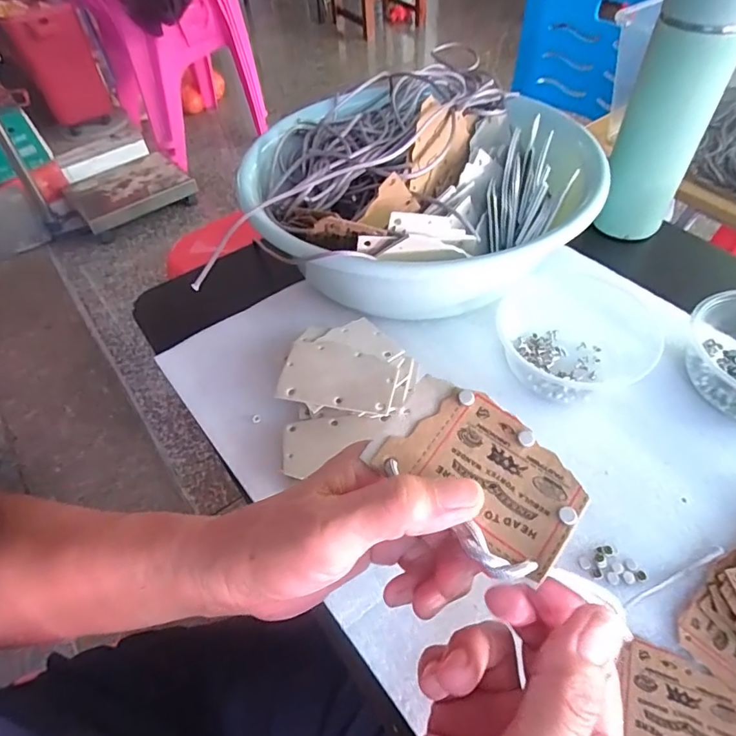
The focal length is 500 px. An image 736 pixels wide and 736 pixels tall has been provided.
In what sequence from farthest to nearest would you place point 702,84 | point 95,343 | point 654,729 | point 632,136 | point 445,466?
1. point 95,343
2. point 632,136
3. point 702,84
4. point 654,729
5. point 445,466

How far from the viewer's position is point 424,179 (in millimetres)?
409

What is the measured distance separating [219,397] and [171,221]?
1714 mm

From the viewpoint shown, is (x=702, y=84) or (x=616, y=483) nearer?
(x=616, y=483)

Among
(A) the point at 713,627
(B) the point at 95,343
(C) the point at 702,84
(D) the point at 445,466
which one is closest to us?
(D) the point at 445,466

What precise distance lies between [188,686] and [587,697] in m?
0.32

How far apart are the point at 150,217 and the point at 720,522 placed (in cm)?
198.4

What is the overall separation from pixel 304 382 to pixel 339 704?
10.26 inches

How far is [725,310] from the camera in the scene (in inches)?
14.77

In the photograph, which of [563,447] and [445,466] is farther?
[563,447]

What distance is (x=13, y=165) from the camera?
181.0 centimetres

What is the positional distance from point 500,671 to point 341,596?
0.356ft

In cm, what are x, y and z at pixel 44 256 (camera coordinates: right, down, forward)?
(-119.8, -41.3, 183.8)

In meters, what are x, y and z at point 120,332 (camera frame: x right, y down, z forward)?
(-0.778, -0.113, 1.558)

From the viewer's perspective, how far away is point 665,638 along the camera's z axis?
10.58 inches

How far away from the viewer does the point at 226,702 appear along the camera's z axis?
0.38 m

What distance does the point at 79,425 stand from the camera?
4.340 ft

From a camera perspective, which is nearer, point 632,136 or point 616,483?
point 616,483

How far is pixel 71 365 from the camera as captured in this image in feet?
4.51

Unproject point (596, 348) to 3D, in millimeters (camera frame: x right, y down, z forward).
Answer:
(184, -16, 400)

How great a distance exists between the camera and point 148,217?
73.38 inches

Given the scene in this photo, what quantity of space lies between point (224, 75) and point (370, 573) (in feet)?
9.26

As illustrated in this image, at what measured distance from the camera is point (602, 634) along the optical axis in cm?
17.2
